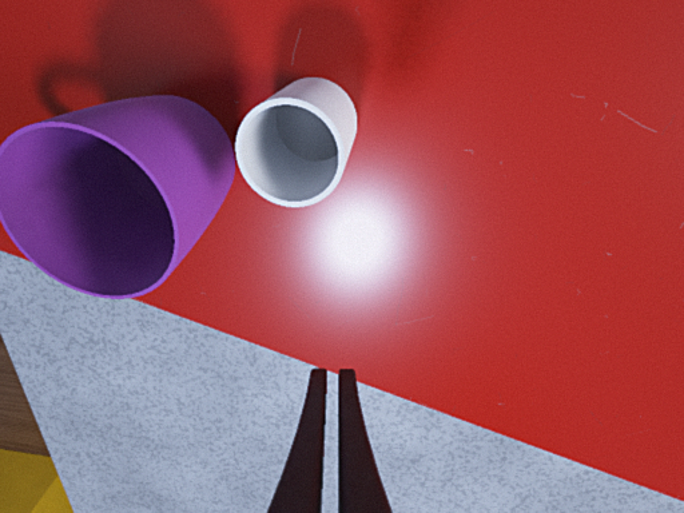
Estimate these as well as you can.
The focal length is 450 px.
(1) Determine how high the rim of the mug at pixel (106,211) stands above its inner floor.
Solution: 78 mm
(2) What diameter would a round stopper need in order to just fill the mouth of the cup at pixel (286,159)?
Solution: 41 mm
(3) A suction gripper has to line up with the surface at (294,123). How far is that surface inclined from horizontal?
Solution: 0 deg
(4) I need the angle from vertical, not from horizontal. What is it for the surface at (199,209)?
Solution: 1 deg
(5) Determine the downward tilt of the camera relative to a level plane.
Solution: 60 deg
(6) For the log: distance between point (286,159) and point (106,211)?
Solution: 100 mm
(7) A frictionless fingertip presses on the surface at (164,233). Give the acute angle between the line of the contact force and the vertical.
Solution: 85 deg
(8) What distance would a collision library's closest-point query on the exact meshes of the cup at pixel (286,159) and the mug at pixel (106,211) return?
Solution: 21 mm
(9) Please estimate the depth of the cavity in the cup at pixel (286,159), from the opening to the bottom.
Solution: 56 mm
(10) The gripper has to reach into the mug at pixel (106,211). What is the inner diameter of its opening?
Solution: 74 mm
